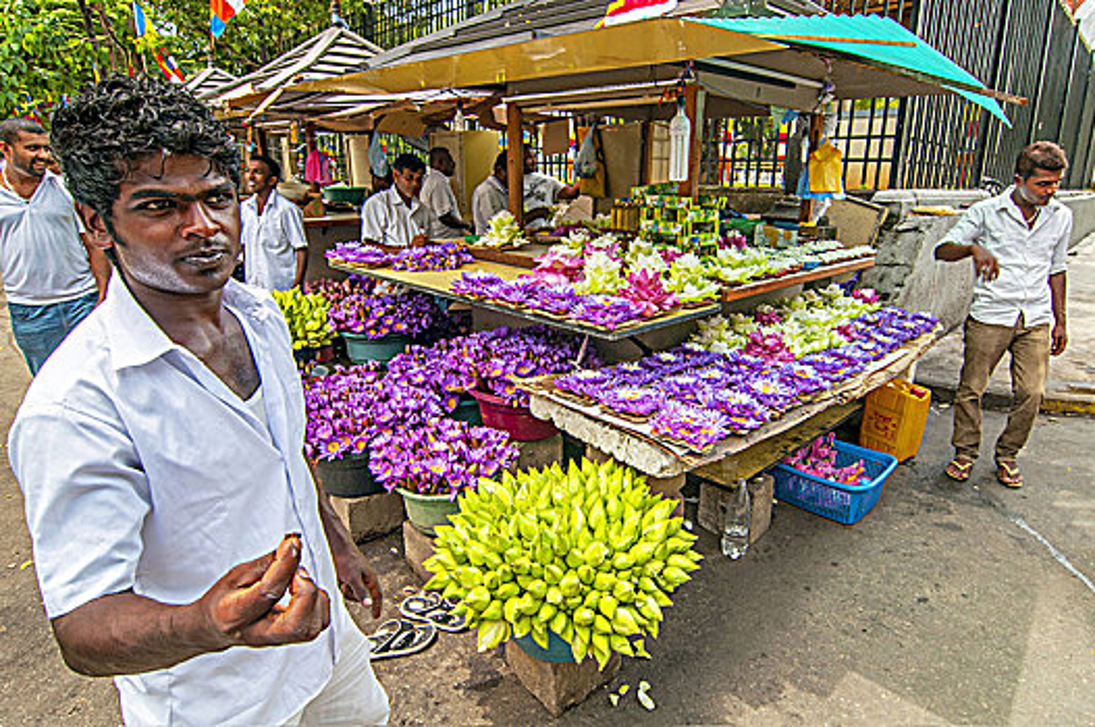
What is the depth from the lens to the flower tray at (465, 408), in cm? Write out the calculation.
Opposite edges: (449, 415), (481, 415)
Real size parallel to the image plane ≈ 20.8 cm
Apparent size = 481 − 449 = 32 px
Focal length ≈ 640 px
Distance from the camera = focal length × real size ÷ apparent size = 640 × 20.8 ÷ 32 = 416.0 cm
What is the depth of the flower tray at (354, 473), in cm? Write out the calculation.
Opposite edges: (324, 491), (381, 484)
Real size parallel to the image plane ≈ 31.2 cm
Apparent size = √((381 − 324)² + (491 − 484)²) = 57 px
Distance from the camera = focal length × real size ÷ apparent size = 640 × 31.2 ÷ 57 = 350.3 cm
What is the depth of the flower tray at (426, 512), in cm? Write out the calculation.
Opposite edges: (396, 492), (457, 500)
Real size parallel to the image plane ≈ 30.5 cm
Apparent size = √((457 − 396)² + (500 − 492)²) = 62 px
Distance from the camera = focal length × real size ÷ apparent size = 640 × 30.5 ÷ 62 = 314.8 cm
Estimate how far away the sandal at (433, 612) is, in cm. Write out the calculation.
Opposite edges: (398, 605), (468, 628)
Real size parallel to the image plane ≈ 35.3 cm
Apparent size = √((468 − 398)² + (628 − 605)²) = 74 px
Distance from the camera = focal length × real size ÷ apparent size = 640 × 35.3 ÷ 74 = 305.3 cm
